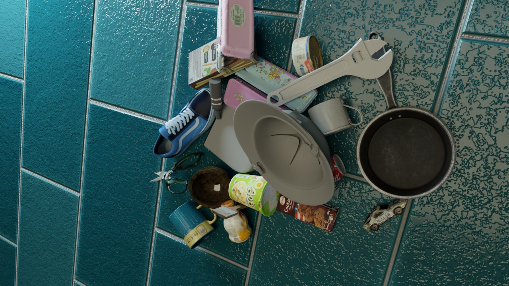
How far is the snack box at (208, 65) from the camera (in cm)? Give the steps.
Opposite edges: (190, 86), (255, 56)
True size: about 17.8 cm
Apparent size = sqrt((255 - 190)^2 + (86 - 56)^2) = 72 px
Focal length: about 360 px
Depth = focal length * true size / apparent size = 360 * 17.8 / 72 = 89.0 cm
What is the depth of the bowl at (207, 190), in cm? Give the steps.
Opposite edges: (209, 166), (209, 208)
True size: about 11.2 cm
Apparent size = 208 - 166 = 42 px
Depth = focal length * true size / apparent size = 360 * 11.2 / 42 = 96.0 cm
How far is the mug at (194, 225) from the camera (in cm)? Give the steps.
Opposite edges: (179, 206), (205, 238)
True size: about 11.4 cm
Apparent size = sqrt((205 - 179)^2 + (238 - 206)^2) = 41 px
Depth = focal length * true size / apparent size = 360 * 11.4 / 41 = 100.1 cm
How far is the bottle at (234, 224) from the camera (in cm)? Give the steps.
Opposite edges: (225, 201), (244, 241)
True size: about 11.5 cm
Apparent size = sqrt((244 - 225)^2 + (241 - 201)^2) = 44 px
Depth = focal length * true size / apparent size = 360 * 11.5 / 44 = 94.1 cm
